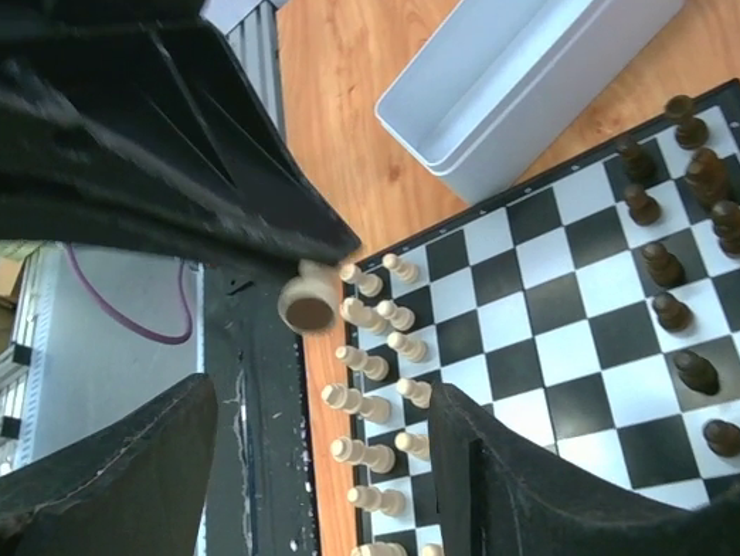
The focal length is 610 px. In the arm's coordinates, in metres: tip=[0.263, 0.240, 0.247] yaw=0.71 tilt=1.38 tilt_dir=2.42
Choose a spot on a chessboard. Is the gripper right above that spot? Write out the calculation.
Chessboard: pixel (543, 314)
Going straight down, the gripper lands at: (597, 502)
Offset right in the image ≈ -0.011 m
Offset up in the image ≈ 0.108 m
Image right, in the arm's axes = (cos(yaw), sin(yaw)) = (cos(0.71), sin(0.71)) = (0.758, 0.652)
Image up, in the arm's axes = (-sin(yaw), cos(yaw)) = (-0.652, 0.758)
Move = offset right × image right + offset up × image up = -0.011 × (0.758, 0.652) + 0.108 × (-0.652, 0.758) = (-0.079, 0.075) m
New position = tip + move = (0.263, 0.240) + (-0.079, 0.075) = (0.184, 0.315) m
Length of the move = √((-0.079)² + 0.075²) = 0.109 m
Lined up (within 0.02 m)? 0.109 ≥ 0.02, so no
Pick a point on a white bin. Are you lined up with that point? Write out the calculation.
White bin: pixel (452, 114)
Going straight down, the gripper lands at: (597, 502)
Offset right in the image ≈ -0.061 m
Offset up in the image ≈ 0.305 m
Image right, in the arm's axes = (cos(yaw), sin(yaw)) = (cos(0.71), sin(0.71)) = (0.758, 0.652)
Image up, in the arm's axes = (-sin(yaw), cos(yaw)) = (-0.652, 0.758)
Move = offset right × image right + offset up × image up = -0.061 × (0.758, 0.652) + 0.305 × (-0.652, 0.758) = (-0.245, 0.191) m
New position = tip + move = (0.263, 0.240) + (-0.245, 0.191) = (0.018, 0.431) m
Length of the move = √((-0.245)² + 0.191²) = 0.311 m
Lined up (within 0.02 m)? 0.311 ≥ 0.02, so no
